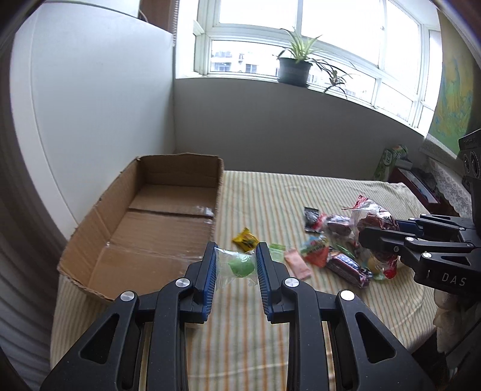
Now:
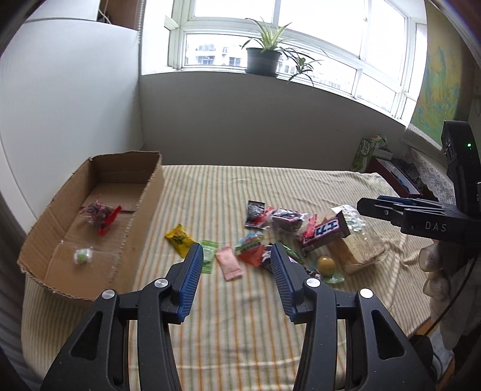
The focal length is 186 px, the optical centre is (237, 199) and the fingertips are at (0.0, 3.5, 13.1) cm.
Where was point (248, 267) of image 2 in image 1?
[314, 268]
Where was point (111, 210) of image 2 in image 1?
[167, 212]
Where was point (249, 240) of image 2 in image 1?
[314, 243]
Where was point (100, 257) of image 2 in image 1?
[159, 261]
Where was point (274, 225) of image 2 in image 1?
[330, 230]
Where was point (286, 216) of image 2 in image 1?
[341, 221]
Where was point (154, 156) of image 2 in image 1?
[213, 160]
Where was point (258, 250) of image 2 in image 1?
[323, 251]
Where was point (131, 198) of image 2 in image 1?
[187, 201]
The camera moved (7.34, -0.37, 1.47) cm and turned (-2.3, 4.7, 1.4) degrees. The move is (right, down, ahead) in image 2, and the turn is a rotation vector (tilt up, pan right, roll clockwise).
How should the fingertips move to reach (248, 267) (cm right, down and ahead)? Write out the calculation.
In image 1: (314, 268)
Lens distortion: too large to triangulate
Estimated depth ≈ 21.8 cm
Right of the camera ≈ 1.4 cm
Down from the camera ≈ 8.4 cm
From the fingertips = (right, down, depth) − fingertips = (1.4, 8.4, 21.8) − (0.0, 3.5, 13.1) = (1.4, 4.9, 8.7) cm
Between the fingers? no
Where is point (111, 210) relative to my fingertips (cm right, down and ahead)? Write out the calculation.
In image 1: (167, 212)
Lens distortion: too large to triangulate
Estimated depth ≈ 23.6 cm
Right of the camera ≈ -19.1 cm
Down from the camera ≈ 1.5 cm
From the fingertips = (right, down, depth) − fingertips = (-19.1, 1.5, 23.6) − (0.0, 3.5, 13.1) = (-19.1, -2.0, 10.5) cm
Between the fingers? no
